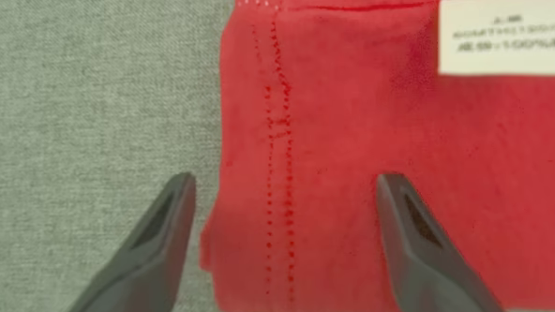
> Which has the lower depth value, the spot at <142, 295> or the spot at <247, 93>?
The spot at <142, 295> is nearer.
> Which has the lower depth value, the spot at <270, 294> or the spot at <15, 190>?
The spot at <270, 294> is nearer.
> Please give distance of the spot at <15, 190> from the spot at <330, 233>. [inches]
Somewhere around 3.6 inches.
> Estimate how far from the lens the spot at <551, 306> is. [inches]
I'd say 4.1 inches.
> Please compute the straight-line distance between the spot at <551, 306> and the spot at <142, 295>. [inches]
3.5 inches
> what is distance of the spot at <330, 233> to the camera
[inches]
I'd say 4.4 inches.
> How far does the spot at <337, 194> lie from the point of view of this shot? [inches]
Approximately 4.5 inches.
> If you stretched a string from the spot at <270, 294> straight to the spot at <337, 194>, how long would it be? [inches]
Estimated: 1.1 inches.
